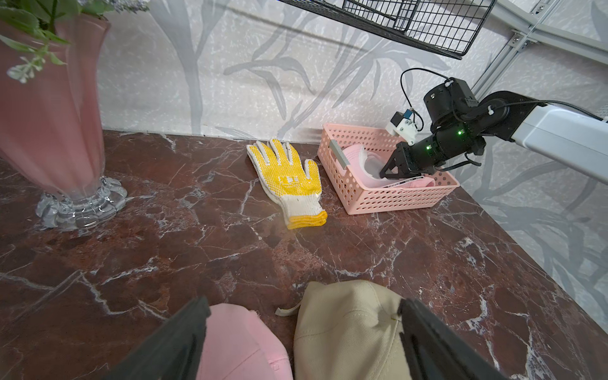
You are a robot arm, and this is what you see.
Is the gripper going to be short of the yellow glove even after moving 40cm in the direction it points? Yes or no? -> no
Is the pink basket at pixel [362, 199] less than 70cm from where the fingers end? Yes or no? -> yes
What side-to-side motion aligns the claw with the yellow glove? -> 2.1cm left, more or less.
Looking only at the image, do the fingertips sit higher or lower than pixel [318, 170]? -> The fingertips are lower in the image.
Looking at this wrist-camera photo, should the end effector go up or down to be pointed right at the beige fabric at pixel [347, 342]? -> Move down in the image.
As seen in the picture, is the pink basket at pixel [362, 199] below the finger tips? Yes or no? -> No.
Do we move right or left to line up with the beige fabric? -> The answer is right.
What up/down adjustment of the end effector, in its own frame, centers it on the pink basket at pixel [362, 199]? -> Go 11.5cm down.
